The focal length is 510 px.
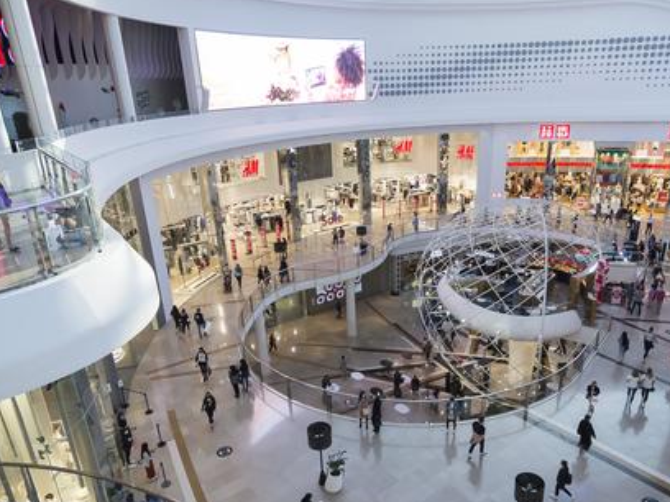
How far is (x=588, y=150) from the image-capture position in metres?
28.4

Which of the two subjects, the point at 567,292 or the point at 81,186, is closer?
the point at 81,186

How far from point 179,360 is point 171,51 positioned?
1280 cm

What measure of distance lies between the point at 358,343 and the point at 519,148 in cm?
1610

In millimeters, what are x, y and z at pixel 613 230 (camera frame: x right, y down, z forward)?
(13774, -1019, 24223)

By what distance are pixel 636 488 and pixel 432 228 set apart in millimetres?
15735

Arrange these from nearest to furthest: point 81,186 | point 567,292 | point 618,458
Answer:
point 81,186 < point 618,458 < point 567,292

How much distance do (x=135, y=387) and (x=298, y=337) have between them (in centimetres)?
856

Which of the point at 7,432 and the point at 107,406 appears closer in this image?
the point at 7,432

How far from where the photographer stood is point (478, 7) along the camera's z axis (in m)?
24.6

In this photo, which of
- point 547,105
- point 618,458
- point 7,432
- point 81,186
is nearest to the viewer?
point 81,186

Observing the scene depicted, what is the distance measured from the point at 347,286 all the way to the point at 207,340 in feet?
22.1

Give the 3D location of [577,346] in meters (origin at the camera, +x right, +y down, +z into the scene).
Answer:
(8.43, 3.33, 17.22)

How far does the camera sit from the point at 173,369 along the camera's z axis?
50.0ft

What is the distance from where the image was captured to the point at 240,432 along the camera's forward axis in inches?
490

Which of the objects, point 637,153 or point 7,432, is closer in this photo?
point 7,432

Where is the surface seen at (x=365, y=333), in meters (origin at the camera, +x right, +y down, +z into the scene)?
(1.39, 3.61, 22.34)

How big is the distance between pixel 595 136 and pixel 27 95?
24369 mm

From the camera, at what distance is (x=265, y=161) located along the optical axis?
24783 millimetres

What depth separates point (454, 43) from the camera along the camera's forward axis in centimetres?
2566

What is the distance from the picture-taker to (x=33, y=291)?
542 cm

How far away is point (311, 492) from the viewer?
10421 millimetres

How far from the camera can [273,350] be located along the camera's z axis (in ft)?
67.3
